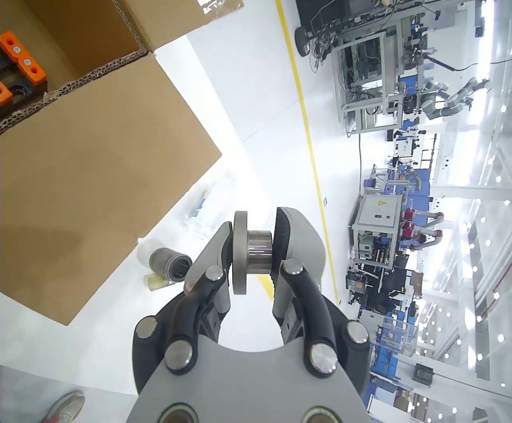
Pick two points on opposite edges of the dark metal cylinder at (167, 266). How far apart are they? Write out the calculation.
Physical size ≈ 4.7 cm
Edge pixels: (163, 276), (175, 251)
Size in pixels = √((175 - 163)² + (276 - 251)²) = 28 px
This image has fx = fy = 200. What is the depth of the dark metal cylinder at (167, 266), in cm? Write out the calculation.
Distance from the camera = focal length · physical size / size in pixels = 200 · 4.7 / 28 = 33.6 cm
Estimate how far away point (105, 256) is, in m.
0.162
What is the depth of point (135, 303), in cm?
34.3
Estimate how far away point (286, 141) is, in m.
2.013
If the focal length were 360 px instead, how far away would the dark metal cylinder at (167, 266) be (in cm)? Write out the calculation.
Distance from the camera = focal length · physical size / size in pixels = 360 · 4.7 / 28 = 60.4 cm
